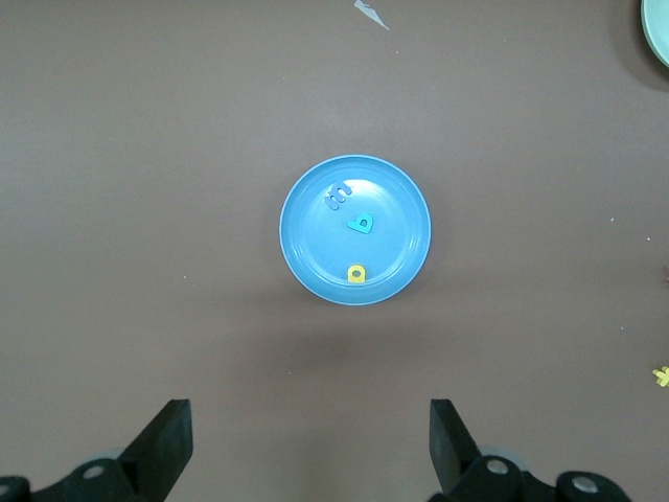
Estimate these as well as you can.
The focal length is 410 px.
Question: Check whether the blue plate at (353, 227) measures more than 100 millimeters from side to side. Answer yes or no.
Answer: Yes

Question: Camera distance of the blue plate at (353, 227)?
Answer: 0.54 meters

